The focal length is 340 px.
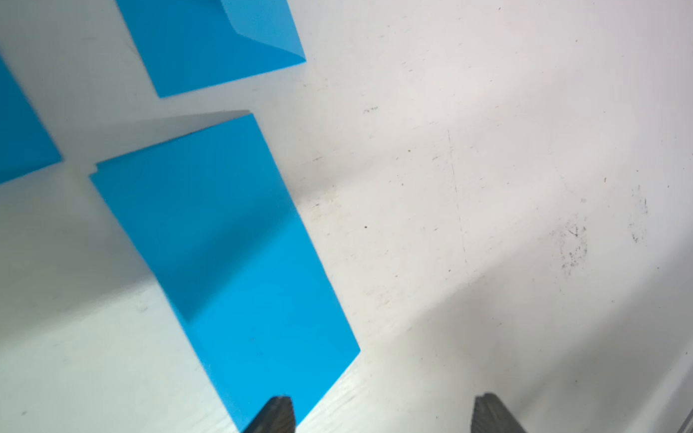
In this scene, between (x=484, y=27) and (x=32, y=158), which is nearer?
(x=32, y=158)

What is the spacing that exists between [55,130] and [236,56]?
0.063 metres

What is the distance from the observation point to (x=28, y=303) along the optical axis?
0.121 meters

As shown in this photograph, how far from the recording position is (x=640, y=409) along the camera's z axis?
0.299 meters

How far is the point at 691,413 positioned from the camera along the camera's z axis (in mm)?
350

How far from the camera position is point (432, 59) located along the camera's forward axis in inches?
7.00

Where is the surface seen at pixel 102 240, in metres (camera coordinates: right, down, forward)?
(-0.083, 0.008, 0.127)

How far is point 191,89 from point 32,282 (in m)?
0.079

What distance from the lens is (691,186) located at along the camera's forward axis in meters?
0.321

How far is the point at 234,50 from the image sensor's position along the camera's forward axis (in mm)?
138

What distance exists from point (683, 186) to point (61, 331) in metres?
0.494

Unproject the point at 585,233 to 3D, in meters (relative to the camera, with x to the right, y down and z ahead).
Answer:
(0.191, 0.012, 0.246)

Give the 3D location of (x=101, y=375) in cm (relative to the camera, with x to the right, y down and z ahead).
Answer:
(-8.5, 5.3, 12.9)

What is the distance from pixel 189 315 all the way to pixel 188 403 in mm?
33

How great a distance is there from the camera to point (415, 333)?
183mm

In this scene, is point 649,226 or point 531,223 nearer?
point 531,223

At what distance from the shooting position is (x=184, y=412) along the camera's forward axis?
14.0cm

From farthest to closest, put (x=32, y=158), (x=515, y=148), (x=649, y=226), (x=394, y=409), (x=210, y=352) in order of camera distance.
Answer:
(x=649, y=226)
(x=515, y=148)
(x=394, y=409)
(x=210, y=352)
(x=32, y=158)

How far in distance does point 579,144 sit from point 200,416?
11.21 inches

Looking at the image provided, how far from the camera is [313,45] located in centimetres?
15.1

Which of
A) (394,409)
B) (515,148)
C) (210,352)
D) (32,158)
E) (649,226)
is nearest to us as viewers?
(32,158)

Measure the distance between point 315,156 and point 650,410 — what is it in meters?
0.420
